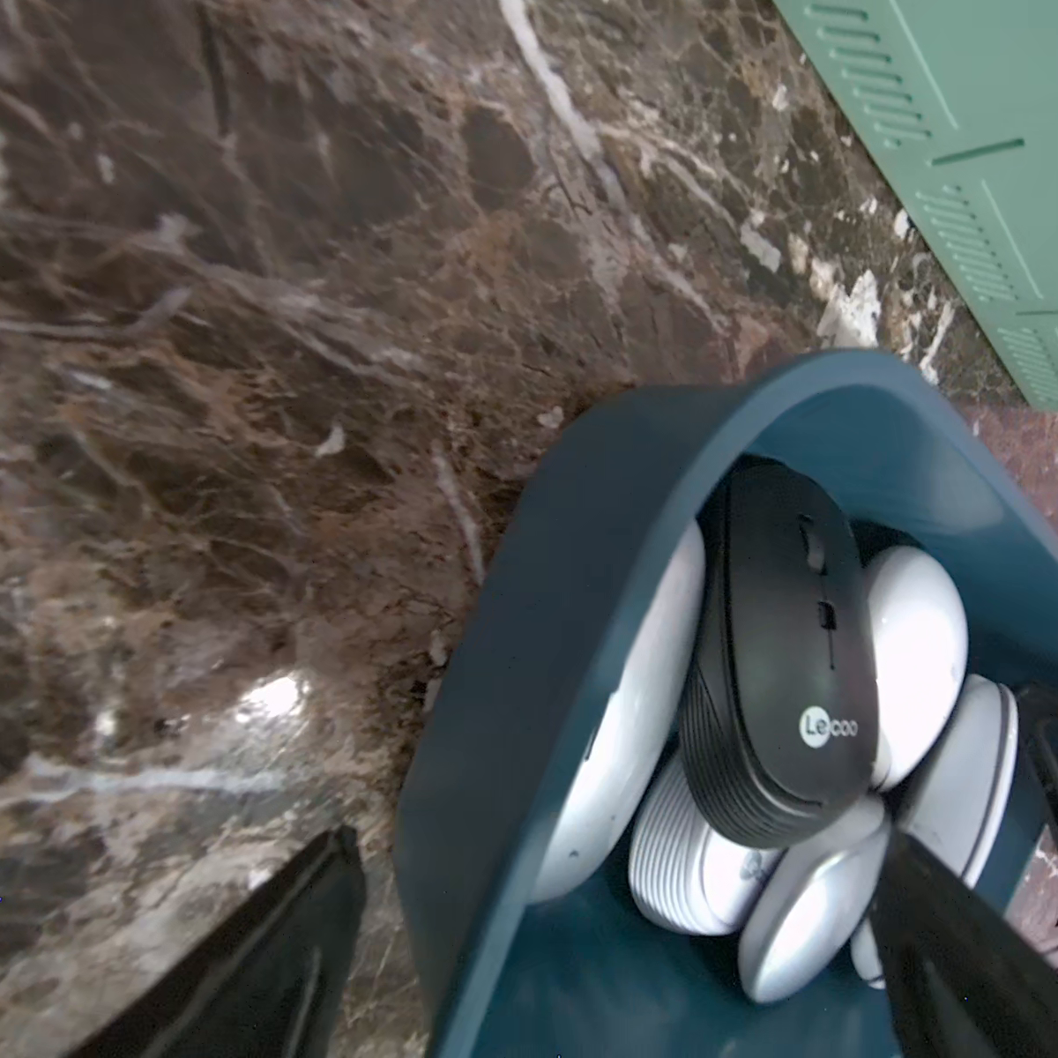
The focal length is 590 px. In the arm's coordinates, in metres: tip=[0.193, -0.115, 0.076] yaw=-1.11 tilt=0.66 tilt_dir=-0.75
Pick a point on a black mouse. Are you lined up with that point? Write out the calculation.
Black mouse: at (783, 699)
Spot straight below the gripper: (459, 691)
Offset right in the image ≈ 0.060 m
Offset up in the image ≈ 0.000 m
Image right, in the arm's axes = (cos(yaw), sin(yaw)) = (cos(-1.11), sin(-1.11)) = (0.445, -0.896)
Image up, in the arm's axes = (-sin(yaw), cos(yaw)) = (0.896, 0.445)
Move = offset right × image right + offset up × image up = 0.060 × (0.445, -0.896) + 0.000 × (0.896, 0.445) = (0.027, -0.054) m
Target = tip + move = (0.193, -0.115) + (0.027, -0.054) = (0.220, -0.169) m
Length of the move = √(0.027² + (-0.054)²) = 0.060 m
Lined up (within 0.02 m)? 0.060 ≥ 0.02, so no
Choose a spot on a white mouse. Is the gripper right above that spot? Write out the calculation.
White mouse: at (918, 614)
Spot straight below the gripper: (459, 691)
Offset right in the image ≈ 0.136 m
Offset up in the image ≈ 0.000 m
Image right, in the arm's axes = (cos(yaw), sin(yaw)) = (cos(-1.11), sin(-1.11)) = (0.445, -0.896)
Image up, in the arm's axes = (-sin(yaw), cos(yaw)) = (0.896, 0.445)
Move = offset right × image right + offset up × image up = 0.136 × (0.445, -0.896) + 0.000 × (0.896, 0.445) = (0.061, -0.122) m
Target = tip + move = (0.193, -0.115) + (0.061, -0.122) = (0.254, -0.237) m
Length of the move = √(0.061² + (-0.122)²) = 0.136 m
Lined up (within 0.02 m)? 0.136 ≥ 0.02, so no
